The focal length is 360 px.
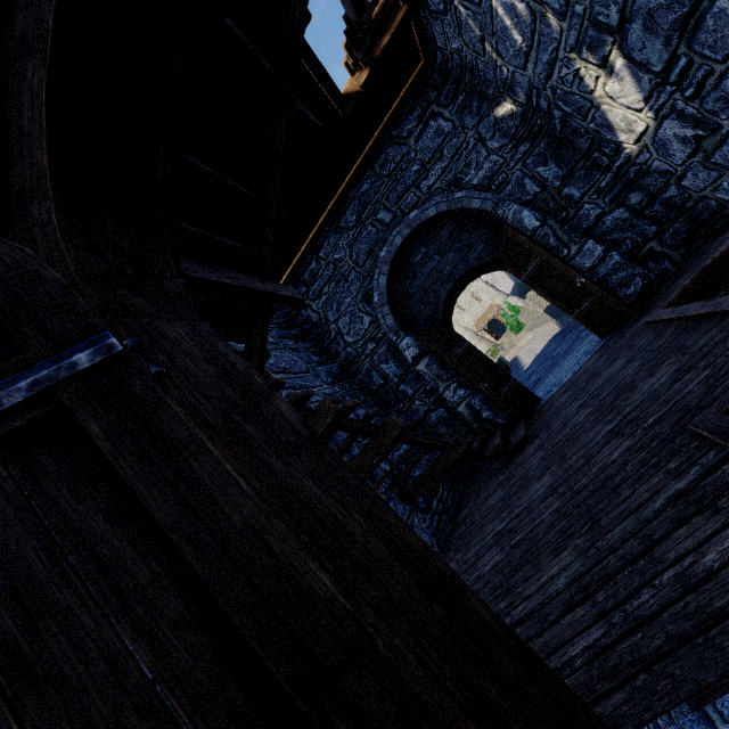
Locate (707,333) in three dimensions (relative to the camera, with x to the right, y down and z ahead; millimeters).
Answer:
(3027, -276, 3213)

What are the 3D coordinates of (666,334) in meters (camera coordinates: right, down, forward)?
(3.37, -0.34, 4.06)

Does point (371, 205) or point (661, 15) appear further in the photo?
point (371, 205)

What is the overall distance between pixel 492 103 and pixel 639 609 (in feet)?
25.7

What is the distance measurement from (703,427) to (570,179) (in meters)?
5.78

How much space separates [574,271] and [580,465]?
4.12 m

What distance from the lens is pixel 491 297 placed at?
65000mm

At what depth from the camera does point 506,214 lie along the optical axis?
6656 mm

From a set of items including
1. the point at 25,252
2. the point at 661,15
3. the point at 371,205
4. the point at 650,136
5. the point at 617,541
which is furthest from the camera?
the point at 371,205

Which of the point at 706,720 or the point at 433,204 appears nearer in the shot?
the point at 706,720

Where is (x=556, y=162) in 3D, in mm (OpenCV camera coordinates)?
(3400, -3582, 6457)

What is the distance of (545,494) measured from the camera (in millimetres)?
3523

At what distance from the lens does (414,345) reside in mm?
7375

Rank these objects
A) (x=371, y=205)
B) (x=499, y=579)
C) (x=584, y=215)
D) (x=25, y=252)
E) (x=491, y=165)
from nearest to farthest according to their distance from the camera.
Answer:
(x=25, y=252), (x=499, y=579), (x=584, y=215), (x=491, y=165), (x=371, y=205)

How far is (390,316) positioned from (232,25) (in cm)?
579

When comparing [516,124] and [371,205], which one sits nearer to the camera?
[516,124]

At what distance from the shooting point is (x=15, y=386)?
2.11 feet

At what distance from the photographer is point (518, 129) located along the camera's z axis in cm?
660

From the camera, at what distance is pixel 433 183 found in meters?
7.26

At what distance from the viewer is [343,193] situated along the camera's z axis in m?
7.82

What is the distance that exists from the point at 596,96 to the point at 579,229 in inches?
78.5

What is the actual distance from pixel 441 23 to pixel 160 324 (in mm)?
7531

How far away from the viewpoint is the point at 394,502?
207 inches
